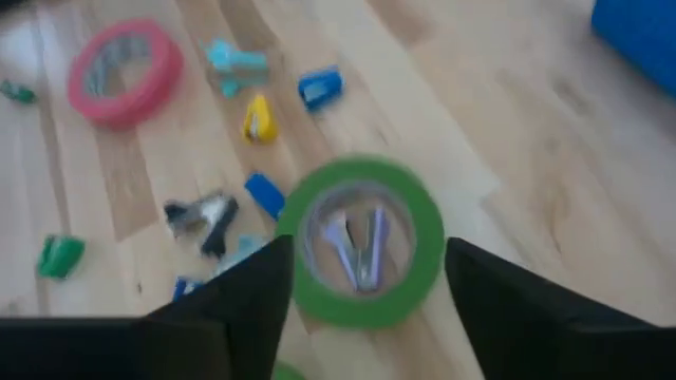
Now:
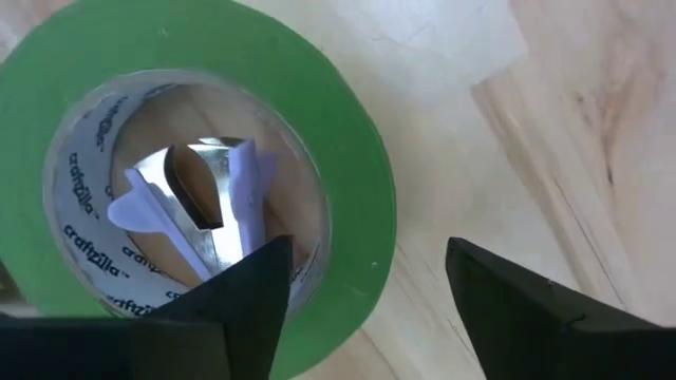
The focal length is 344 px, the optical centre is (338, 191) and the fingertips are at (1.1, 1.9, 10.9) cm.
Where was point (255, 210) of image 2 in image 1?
[380, 241]
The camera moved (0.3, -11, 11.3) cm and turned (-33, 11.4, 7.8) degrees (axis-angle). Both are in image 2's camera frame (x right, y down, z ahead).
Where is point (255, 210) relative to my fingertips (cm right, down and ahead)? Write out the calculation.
In image 1: (380, 241)
Lens distortion: small
Corrected for the turn = (380, 241) rotated by (33, -11.4, -7.8) degrees = (302, 31)
Disparity in y = 31 - 210 = -179 px
Pixels from centre = 31 - 191 = -160 px
Depth = (focal length * move down - pixels from centre * move ahead) / disparity = (344 * (-11) - (-160) * 11.3) / (-179) = (-3784 - (-1808)) / (-179) = -1976 / (-179) = 11.0 cm
Right of the camera = (x - centre x) * depth / focal length = (255 - 338) * 11.0 / 344 = -2.7 cm
Down from the camera = (y - centre y) * depth / focal length = (210 - 191) * 11.0 / 344 = 0.6 cm
Offset = (right, down, depth) - fingertips = (-2.7, 0.6, 11.0) - (1.1, 1.9, 10.9) = (-3.8, -1.3, 0.1) cm
Between the fingers? maybe
